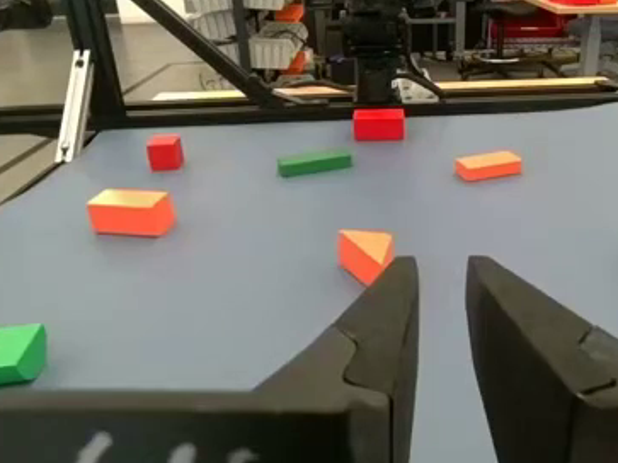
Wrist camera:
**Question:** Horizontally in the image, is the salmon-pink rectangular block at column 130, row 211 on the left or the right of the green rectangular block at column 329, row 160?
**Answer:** left

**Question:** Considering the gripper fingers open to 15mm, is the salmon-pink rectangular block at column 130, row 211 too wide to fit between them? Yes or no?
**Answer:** yes

